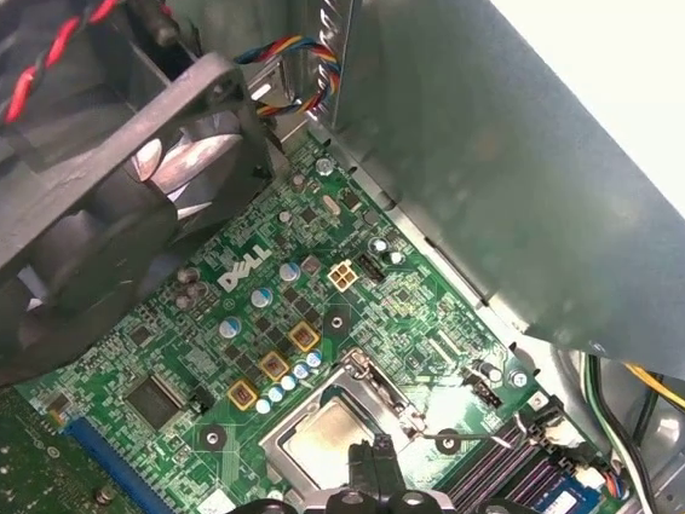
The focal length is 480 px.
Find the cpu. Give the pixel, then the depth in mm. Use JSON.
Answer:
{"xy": [328, 433], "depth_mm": 209}

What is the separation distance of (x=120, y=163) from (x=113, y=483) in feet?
0.565

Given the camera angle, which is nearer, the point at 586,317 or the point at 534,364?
the point at 586,317

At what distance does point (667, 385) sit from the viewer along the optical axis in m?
0.238

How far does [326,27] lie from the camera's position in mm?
140

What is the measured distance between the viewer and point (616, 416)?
23.4 centimetres

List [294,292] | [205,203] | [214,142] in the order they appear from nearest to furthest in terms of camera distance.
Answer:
[214,142] < [205,203] < [294,292]

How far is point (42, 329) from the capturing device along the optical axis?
5.36 inches

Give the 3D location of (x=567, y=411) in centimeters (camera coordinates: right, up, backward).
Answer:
(10.9, -7.5, -23.1)

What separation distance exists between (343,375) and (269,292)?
0.162 ft

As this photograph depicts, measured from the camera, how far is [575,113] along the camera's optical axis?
83 millimetres

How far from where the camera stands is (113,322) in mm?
159

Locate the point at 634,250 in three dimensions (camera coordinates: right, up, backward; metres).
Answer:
(0.061, 0.001, -0.099)

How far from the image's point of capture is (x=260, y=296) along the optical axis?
0.207 m

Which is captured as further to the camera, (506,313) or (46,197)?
(506,313)

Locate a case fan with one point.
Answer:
(87, 196)

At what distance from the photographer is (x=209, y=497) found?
21.0 centimetres

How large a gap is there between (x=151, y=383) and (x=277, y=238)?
85 millimetres

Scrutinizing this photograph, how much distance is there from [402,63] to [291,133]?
0.261ft
